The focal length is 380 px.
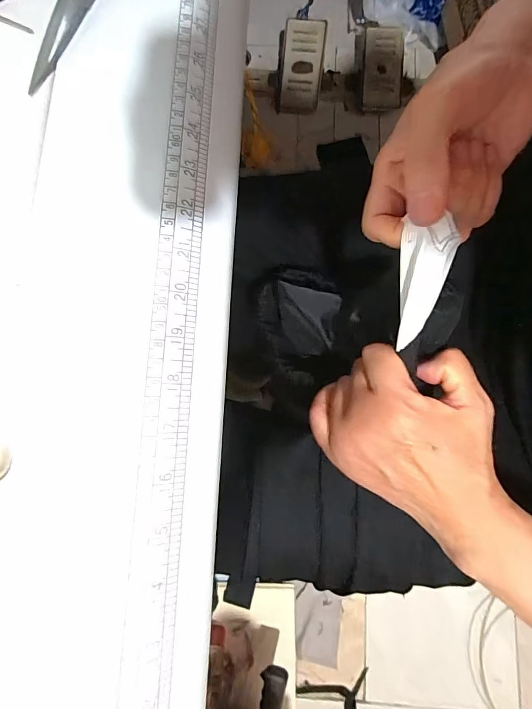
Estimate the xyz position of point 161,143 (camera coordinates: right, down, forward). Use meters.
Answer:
(-0.062, -0.128, 0.209)

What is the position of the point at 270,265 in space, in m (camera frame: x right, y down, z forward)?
(0.005, -0.109, 0.427)

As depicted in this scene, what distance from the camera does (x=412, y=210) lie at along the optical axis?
19.3cm

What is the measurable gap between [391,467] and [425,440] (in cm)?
3.0

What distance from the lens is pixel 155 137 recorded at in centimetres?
20.9

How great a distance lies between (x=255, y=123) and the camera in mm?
925

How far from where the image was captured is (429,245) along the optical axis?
0.682ft

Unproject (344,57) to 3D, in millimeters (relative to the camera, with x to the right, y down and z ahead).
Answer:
(227, -868, 994)

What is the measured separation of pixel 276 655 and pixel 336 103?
1.298m

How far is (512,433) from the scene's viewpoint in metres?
0.360

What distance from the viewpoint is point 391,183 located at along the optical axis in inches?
8.88

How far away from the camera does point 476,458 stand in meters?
0.252

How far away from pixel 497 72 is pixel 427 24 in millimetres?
1101

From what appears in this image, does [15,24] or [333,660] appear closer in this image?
[15,24]

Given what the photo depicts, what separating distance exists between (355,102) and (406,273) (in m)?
1.062

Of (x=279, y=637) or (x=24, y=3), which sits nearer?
(x=24, y=3)

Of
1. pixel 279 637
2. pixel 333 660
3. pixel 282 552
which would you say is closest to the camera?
pixel 282 552

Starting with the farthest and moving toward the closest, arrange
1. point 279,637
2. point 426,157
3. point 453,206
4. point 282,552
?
point 279,637 → point 282,552 → point 453,206 → point 426,157

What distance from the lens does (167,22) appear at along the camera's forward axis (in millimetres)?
212

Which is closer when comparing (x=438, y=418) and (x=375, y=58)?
(x=438, y=418)

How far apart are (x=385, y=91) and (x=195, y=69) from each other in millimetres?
1041

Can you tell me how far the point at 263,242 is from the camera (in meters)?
0.422

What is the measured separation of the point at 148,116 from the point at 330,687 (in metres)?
1.091
